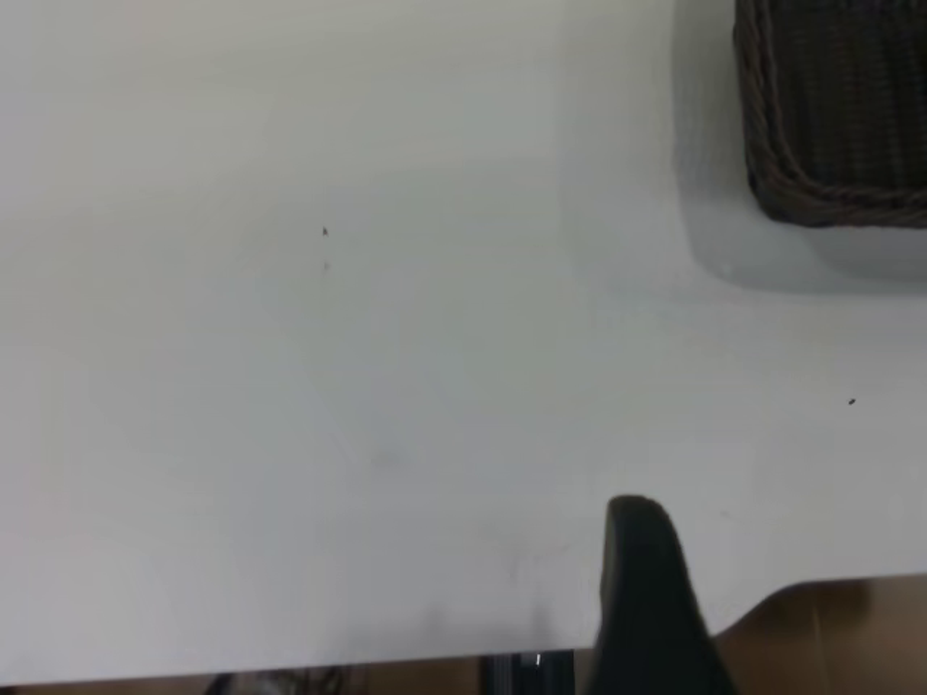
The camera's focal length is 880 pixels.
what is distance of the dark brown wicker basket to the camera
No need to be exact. 502 mm
